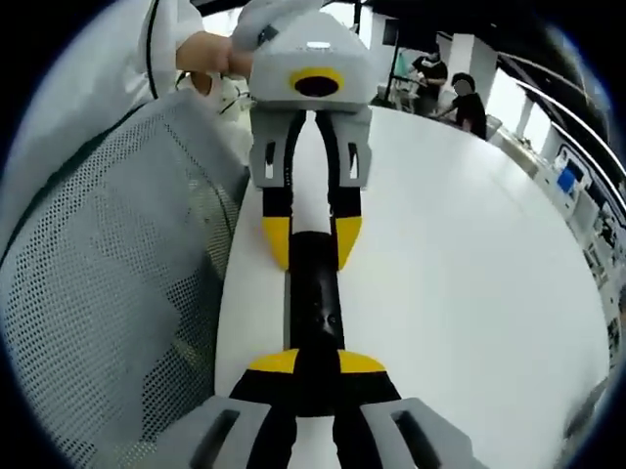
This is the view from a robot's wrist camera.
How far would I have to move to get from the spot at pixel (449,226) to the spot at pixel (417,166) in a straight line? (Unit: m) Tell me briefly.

That's roughly 0.152 m.

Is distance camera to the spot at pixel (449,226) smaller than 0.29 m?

yes

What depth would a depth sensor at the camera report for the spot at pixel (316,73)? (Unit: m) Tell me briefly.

Roughly 0.073 m.

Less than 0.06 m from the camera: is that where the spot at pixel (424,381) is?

no

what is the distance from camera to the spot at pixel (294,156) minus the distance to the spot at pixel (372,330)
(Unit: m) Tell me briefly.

It's 0.158 m deeper.

